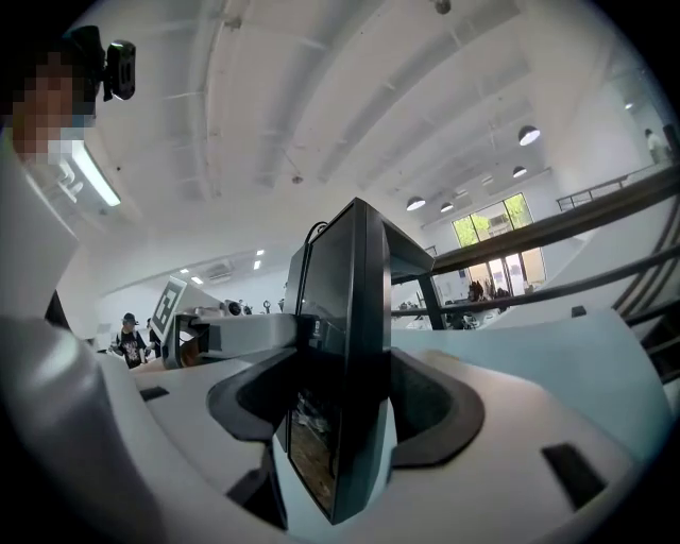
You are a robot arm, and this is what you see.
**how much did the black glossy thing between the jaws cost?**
Can't tell from a photo.

**Please give distance of the surface at <414, 167> from the point at <345, 318>. Report lengths in cm.**
Roughly 552cm.

**Measure the surface at <449, 136> to the surface at <326, 150>, straight line. Report lengths in cm.**
Roughly 327cm.

**distance from camera to the point at <345, 318> (cm)?**
Roughly 9cm.

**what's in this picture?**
A wide-angle gripper view of a shiny black rectangular object in a large white room with a few people around.

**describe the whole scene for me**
A fisheye view shows a black, glossy-faced rectangular object between two dark gripper jaws. Behind it is a bright white room with hanging lamps, a tall window and a dark railing. A person with a blurred-out face is at the top left, and someone in a dark cap is further back on the left.

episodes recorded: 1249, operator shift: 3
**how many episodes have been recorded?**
1249 episodes have been recorded.

